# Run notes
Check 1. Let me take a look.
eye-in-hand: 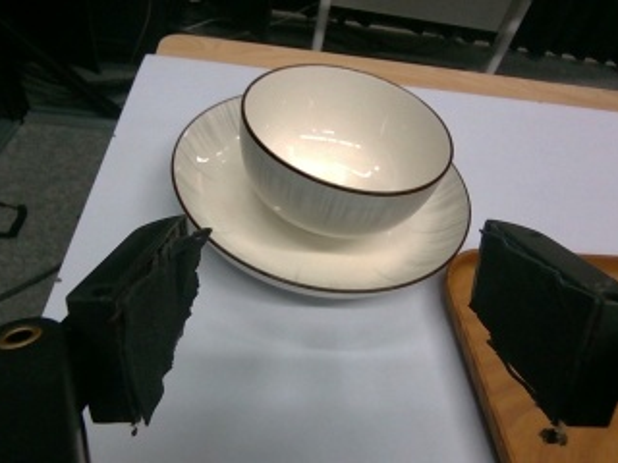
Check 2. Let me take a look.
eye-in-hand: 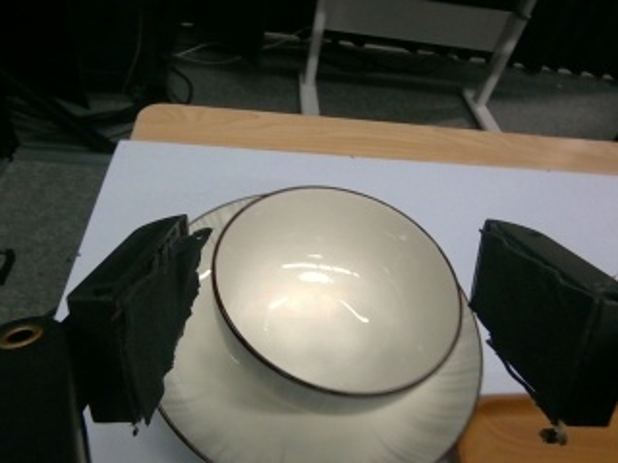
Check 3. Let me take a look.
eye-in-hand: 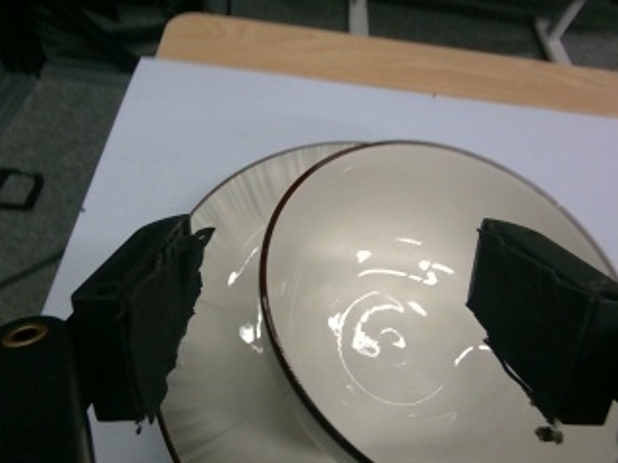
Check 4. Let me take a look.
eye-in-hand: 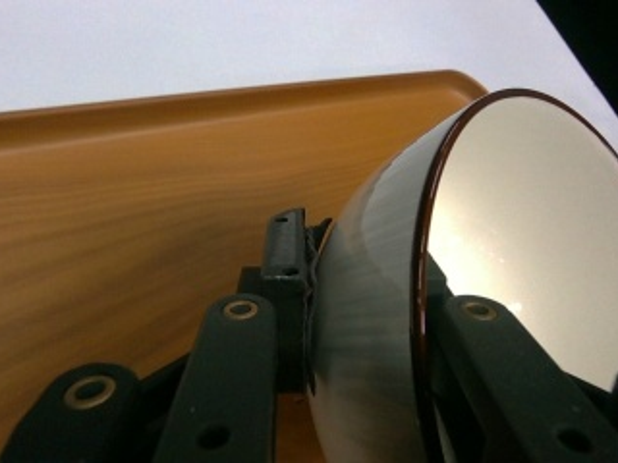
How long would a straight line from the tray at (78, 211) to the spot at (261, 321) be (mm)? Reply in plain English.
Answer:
The distance from the tray at (78, 211) to the spot at (261, 321) is 111 mm.
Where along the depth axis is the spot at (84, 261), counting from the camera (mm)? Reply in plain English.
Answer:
From where the picture was taken, the spot at (84, 261) is about 143 mm away.
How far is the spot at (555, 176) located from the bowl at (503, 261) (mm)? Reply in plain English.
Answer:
Between the spot at (555, 176) and the bowl at (503, 261), the distance is 38 mm.
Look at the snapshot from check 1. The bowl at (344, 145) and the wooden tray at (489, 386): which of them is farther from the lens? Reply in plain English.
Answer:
As for the bowl at (344, 145) and the wooden tray at (489, 386), the farther away is the bowl.
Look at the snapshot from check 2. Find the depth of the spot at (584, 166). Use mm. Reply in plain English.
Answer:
Seen from the camera, the spot at (584, 166) lies at a depth of 474 mm.
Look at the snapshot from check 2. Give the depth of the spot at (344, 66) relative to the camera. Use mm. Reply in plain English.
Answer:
Seen from the camera, the spot at (344, 66) lies at a depth of 1919 mm.
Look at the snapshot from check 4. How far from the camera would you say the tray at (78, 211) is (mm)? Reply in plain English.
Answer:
The distance between the lens and the tray at (78, 211) is 148 mm.
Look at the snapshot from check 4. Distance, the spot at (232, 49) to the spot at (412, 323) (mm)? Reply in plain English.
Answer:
The Euclidean distance from the spot at (232, 49) to the spot at (412, 323) measures 195 mm.
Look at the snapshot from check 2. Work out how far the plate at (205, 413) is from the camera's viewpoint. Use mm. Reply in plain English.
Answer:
The depth of the plate at (205, 413) is 196 mm.
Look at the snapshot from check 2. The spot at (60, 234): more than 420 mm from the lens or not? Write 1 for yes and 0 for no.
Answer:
1
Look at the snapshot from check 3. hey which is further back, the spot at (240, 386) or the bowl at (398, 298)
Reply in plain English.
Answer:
Looking at the spot at (240, 386) and the bowl at (398, 298), the one further back is the bowl at (398, 298).
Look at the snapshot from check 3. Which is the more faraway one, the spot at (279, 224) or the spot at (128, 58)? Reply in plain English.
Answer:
Of the spot at (279, 224) and the spot at (128, 58), the one farther from the camera is the spot at (128, 58).
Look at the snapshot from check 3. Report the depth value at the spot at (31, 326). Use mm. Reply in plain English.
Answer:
As far as I can tell, the spot at (31, 326) is 64 mm from the camera.
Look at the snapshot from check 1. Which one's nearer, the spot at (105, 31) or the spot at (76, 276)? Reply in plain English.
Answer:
Out of the spot at (105, 31) and the spot at (76, 276), closest to the camera is the spot at (76, 276).
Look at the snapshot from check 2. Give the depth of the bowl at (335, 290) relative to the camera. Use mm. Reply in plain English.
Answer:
Seen from the camera, the bowl at (335, 290) lies at a depth of 253 mm.
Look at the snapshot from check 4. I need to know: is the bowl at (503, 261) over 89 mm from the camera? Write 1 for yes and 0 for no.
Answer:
1
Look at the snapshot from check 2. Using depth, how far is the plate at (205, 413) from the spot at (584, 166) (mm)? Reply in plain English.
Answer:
The direct distance between the plate at (205, 413) and the spot at (584, 166) works out to 478 mm.
